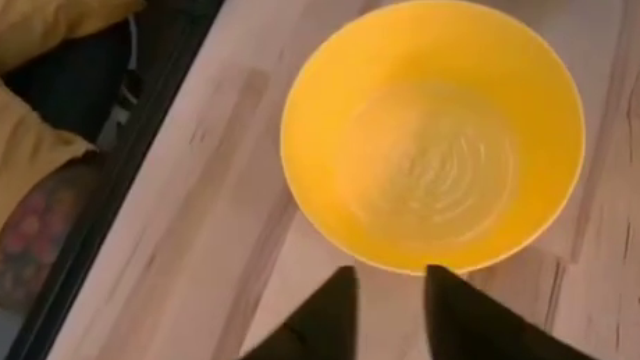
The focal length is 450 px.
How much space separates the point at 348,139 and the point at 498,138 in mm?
72

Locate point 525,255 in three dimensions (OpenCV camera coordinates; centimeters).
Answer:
(9.3, 3.4, 19.7)

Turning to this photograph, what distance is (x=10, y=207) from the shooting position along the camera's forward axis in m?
0.447

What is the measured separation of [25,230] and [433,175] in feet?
1.297

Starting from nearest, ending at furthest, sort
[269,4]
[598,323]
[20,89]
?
[598,323] → [269,4] → [20,89]

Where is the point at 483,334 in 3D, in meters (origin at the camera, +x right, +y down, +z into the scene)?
(0.026, 0.024, 0.068)

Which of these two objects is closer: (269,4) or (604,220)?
(604,220)

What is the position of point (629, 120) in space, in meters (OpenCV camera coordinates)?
(0.148, -0.029, 0.206)

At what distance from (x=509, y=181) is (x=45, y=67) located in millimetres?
633

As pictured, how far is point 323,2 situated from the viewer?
0.896 ft

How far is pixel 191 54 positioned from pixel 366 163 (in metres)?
0.130

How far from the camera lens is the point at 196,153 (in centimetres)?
25.6

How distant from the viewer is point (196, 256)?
0.769ft

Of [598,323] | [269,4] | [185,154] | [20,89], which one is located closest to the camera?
[598,323]

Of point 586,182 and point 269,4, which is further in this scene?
point 269,4

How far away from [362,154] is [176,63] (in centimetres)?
13.0

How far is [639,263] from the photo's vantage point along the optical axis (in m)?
0.184

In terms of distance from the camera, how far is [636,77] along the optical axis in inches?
8.38

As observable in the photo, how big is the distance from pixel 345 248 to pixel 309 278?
43mm

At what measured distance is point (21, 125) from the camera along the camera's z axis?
1.651 feet

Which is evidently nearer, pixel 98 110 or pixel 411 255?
pixel 411 255

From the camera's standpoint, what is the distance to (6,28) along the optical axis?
0.566m

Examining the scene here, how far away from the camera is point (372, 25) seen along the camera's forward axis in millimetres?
212
